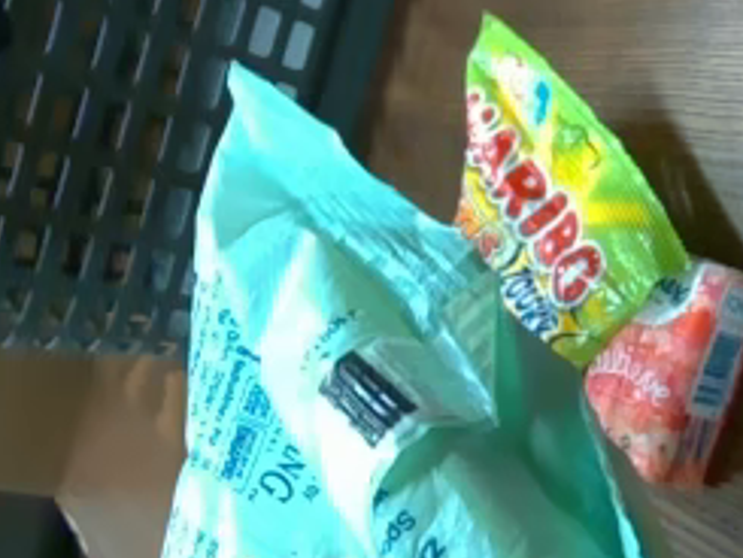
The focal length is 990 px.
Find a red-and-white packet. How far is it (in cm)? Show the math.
Position in the image: (662, 374)
Edge pixels: (608, 346), (731, 389)
Size in the image = √((731 − 608)² + (389 − 346)²) = 130 px
Physical size ≈ 4.4 cm
Distance from the camera = focal length × physical size / size in the image = 990 × 4.4 / 130 = 33.5 cm
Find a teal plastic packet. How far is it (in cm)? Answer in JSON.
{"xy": [407, 483], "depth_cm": 8.5}
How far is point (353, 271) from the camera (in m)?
0.109
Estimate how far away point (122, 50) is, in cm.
49.7
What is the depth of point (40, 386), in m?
0.922
